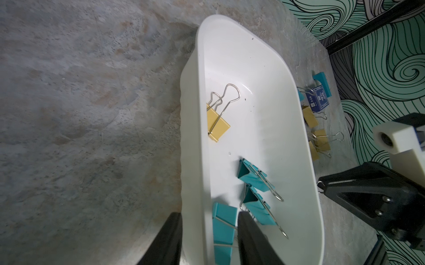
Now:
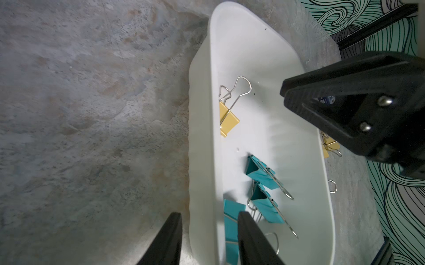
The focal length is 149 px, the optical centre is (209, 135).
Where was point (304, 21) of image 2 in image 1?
[294, 28]
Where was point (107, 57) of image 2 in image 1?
[99, 68]
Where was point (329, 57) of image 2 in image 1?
[318, 61]
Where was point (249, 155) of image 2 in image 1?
[241, 159]
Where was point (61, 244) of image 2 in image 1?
[53, 253]
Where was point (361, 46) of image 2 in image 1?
[349, 51]
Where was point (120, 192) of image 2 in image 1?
[112, 199]
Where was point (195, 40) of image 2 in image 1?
[186, 49]
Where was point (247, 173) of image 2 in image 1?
[239, 176]
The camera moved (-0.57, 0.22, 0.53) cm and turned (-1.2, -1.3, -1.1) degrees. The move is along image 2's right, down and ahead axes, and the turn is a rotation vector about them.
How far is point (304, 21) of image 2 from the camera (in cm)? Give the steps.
In image 1: (294, 28)
Lens distortion: small, but non-square pixels can throw off triangulation
Depth by eye ≈ 44.1 cm
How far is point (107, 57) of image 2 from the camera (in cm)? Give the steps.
In image 1: (99, 68)
Lens distortion: small, but non-square pixels can throw off triangulation
Depth by eye ≈ 12.7 cm
